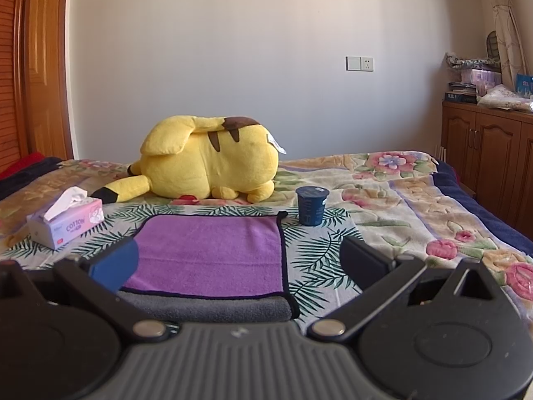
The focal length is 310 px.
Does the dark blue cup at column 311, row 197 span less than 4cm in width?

no

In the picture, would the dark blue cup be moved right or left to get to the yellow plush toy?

left

